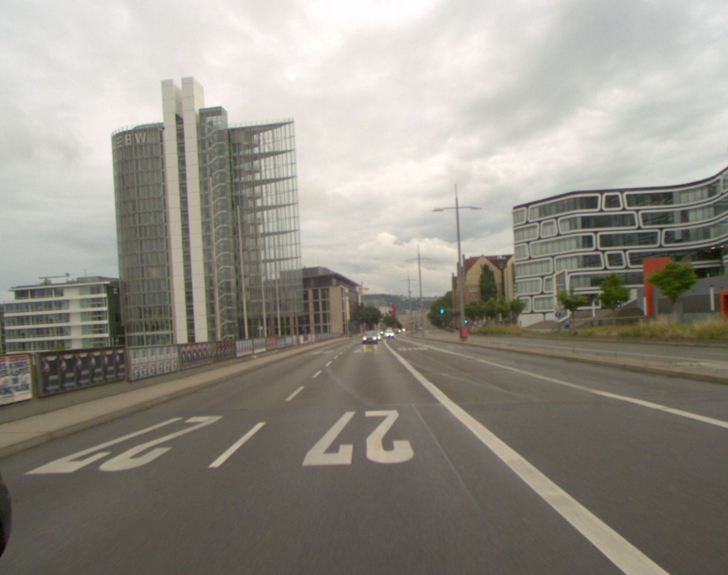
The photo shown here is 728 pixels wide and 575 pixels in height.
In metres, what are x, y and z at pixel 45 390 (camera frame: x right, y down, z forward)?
(-6.41, 2.07, 10.32)

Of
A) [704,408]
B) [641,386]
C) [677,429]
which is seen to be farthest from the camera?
[641,386]

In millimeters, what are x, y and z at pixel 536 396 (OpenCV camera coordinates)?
(4464, 2850, 13540)

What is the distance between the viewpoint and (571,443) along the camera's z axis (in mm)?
7954

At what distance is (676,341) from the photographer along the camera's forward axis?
113ft

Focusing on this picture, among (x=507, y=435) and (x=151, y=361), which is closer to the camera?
(x=507, y=435)

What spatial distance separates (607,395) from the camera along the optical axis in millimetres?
13246

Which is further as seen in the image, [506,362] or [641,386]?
[506,362]

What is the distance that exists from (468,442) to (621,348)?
32839 millimetres

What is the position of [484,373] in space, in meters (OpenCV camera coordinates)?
(4.70, 3.44, 20.63)

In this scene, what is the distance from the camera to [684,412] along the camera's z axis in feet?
33.3

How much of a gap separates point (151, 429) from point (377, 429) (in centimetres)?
424

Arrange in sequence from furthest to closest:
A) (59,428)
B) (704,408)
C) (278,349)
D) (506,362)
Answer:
(278,349) → (506,362) → (704,408) → (59,428)

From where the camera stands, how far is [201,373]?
20194 mm

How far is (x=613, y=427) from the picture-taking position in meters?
9.03

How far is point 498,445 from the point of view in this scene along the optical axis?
26.1 ft

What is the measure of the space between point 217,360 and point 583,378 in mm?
14341

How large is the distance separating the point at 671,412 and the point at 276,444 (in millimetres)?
7833

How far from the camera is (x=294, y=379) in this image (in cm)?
1812

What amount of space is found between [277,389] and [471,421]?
22.6 ft

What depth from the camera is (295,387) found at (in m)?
15.8

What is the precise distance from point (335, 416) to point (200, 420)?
2664 mm

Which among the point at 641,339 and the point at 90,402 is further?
the point at 641,339
